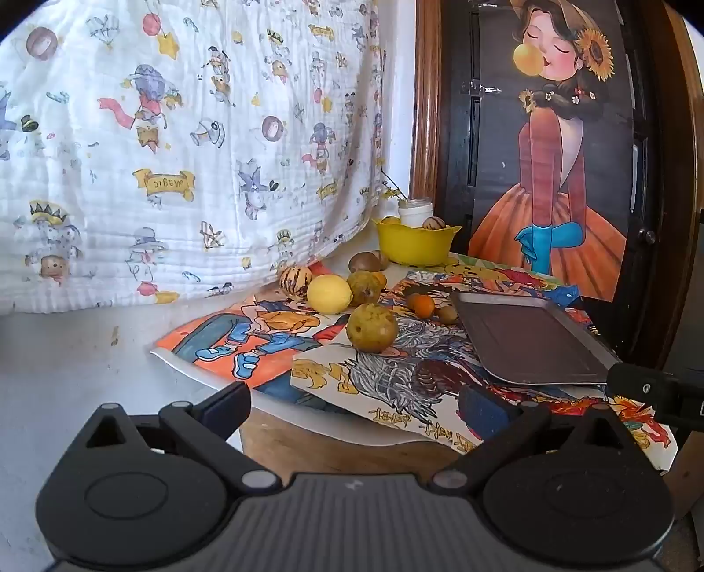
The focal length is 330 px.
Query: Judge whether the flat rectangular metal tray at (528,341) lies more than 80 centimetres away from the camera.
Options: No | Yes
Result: No
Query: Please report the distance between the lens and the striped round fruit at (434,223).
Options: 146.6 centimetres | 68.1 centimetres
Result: 68.1 centimetres
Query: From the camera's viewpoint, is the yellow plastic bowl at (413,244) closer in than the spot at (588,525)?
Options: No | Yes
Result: No
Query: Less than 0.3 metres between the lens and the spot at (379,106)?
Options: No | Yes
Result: No
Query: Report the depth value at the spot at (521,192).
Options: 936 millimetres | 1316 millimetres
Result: 936 millimetres
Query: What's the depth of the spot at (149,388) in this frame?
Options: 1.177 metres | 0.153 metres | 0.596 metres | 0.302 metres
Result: 0.302 metres
